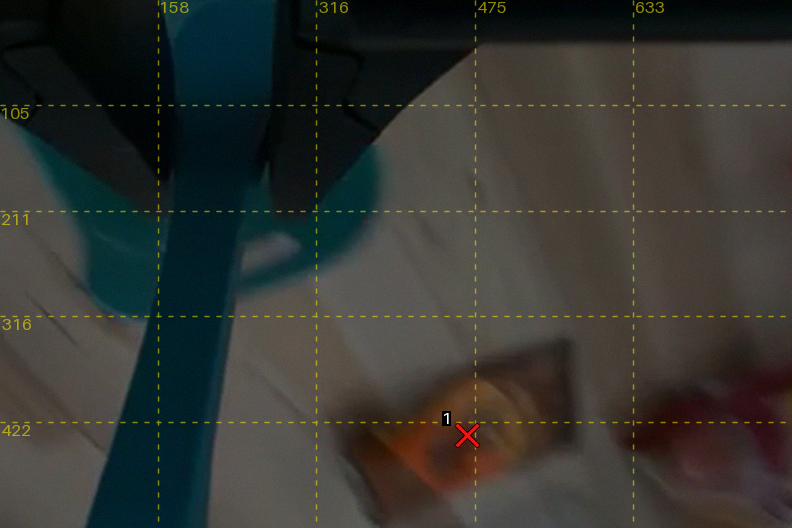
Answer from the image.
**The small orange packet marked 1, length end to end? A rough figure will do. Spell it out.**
twelve centimetres

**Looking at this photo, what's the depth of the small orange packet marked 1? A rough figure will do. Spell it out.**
thirty-seven centimetres

